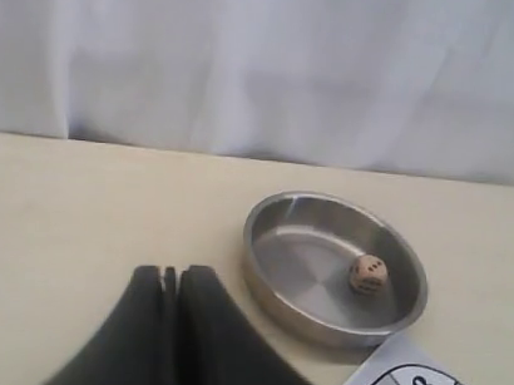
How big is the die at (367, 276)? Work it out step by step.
Physical span ≈ 4.0 cm
Edges: (362, 294), (374, 256)
Span in pixels = √((374 - 362)² + (294 - 256)²) = 40 px
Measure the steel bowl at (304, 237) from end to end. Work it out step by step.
Physical span ≈ 17.2 cm
Edges: (245, 229), (419, 316)
Span in pixels = √((419 - 245)² + (316 - 229)²) = 195 px
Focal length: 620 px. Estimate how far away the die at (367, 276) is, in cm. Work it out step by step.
Distance = focal length × physical span / span in pixels = 620 × 4.0 / 40 = 62.0 cm
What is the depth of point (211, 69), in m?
0.679
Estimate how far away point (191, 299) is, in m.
0.100
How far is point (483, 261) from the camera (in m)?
0.694
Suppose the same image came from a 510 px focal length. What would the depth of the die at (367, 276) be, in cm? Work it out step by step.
Distance = focal length × physical span / span in pixels = 510 × 4.0 / 40 = 51.0 cm
